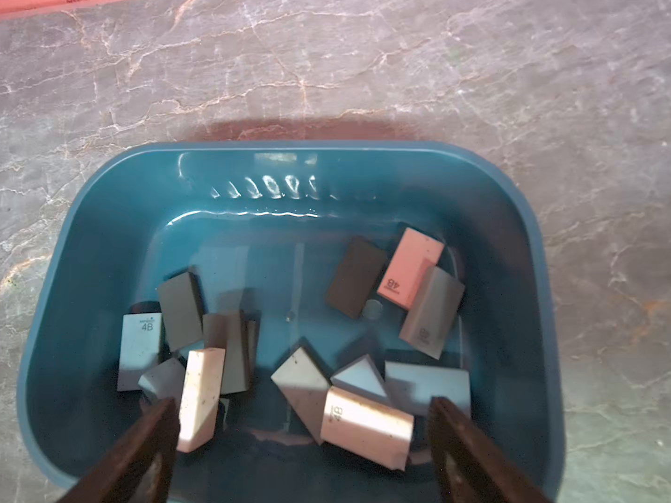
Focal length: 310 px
In this photo, does the surface at column 239, row 231 lie less than 10 inches from the point the shot was taken from? (Y/N)
Answer:
Y
In this photo, does the surface at column 224, row 445 lie less than 4 inches from the point the shot was taken from? (Y/N)
Answer:
N
In this photo, does the surface at column 282, row 445 lie less than 5 inches from the point the shot was taken from? (Y/N)
Answer:
N
In this photo, does the surface at column 3, row 430 lie less than 5 inches from the point the shot was taken from? (Y/N)
Answer:
N
In this photo, does the surface at column 519, row 100 lie less than 5 inches from the point the shot was taken from? (Y/N)
Answer:
N
In this photo, does the surface at column 631, row 283 lie less than 4 inches from the point the shot was taken from? (Y/N)
Answer:
N
Tell me how far into the scene the surface at column 288, row 133 sits, measured from the camera. Give it in inches. Just the number.
Answer:
9.6
What is the distance between the surface at column 631, row 283 and the surface at column 519, row 100, measured point to point? Give it in inches. Just the number.
Answer:
5.1
